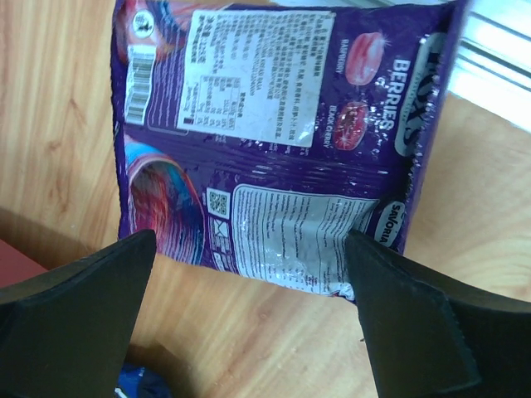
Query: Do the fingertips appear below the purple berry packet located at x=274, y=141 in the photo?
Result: yes
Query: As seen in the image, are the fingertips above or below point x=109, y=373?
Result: above
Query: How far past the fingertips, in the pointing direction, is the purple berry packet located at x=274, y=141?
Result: 1.5 cm
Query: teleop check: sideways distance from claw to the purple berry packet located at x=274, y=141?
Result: 1.1 cm to the right
